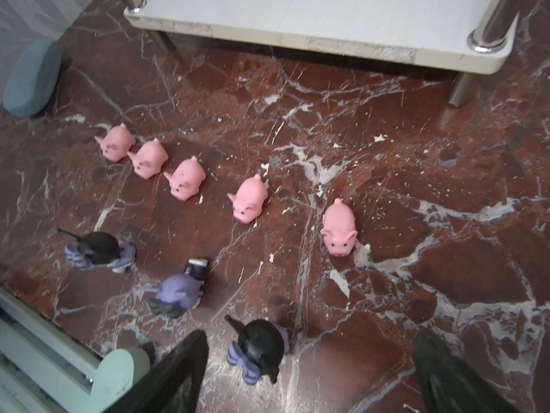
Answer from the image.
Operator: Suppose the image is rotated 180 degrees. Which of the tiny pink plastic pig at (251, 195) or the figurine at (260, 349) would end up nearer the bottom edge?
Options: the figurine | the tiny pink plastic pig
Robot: the tiny pink plastic pig
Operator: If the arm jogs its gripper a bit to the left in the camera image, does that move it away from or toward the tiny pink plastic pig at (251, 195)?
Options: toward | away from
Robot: toward
